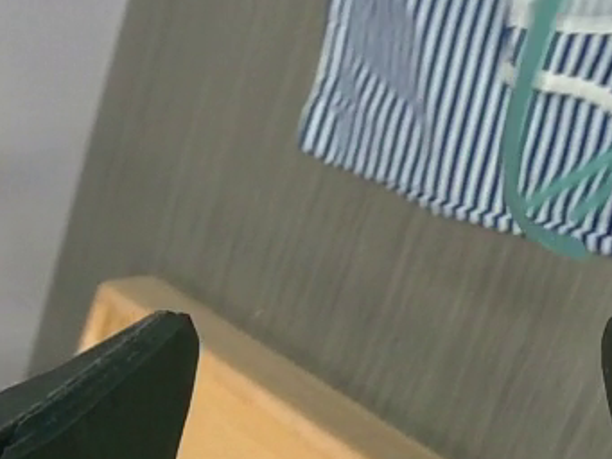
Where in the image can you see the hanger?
[533,77]

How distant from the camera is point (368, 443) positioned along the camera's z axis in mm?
457

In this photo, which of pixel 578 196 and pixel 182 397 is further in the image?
pixel 578 196

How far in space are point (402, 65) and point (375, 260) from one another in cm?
13.5

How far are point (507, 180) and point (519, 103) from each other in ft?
0.160

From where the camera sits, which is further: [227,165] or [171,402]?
[227,165]

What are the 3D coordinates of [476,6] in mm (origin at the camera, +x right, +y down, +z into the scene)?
(109, -143, 441)

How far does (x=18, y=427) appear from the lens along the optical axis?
0.091 m

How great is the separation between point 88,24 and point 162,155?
122 mm

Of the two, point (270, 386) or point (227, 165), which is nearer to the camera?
point (270, 386)

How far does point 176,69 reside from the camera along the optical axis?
1.964 feet

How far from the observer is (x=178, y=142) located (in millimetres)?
598

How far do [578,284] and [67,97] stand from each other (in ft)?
1.452

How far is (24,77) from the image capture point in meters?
0.588

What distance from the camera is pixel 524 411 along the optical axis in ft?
1.420

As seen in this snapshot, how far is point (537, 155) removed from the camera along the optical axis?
42.1 centimetres

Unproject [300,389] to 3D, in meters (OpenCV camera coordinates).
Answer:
(-0.003, 0.113, 0.499)

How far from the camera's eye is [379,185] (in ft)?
1.615
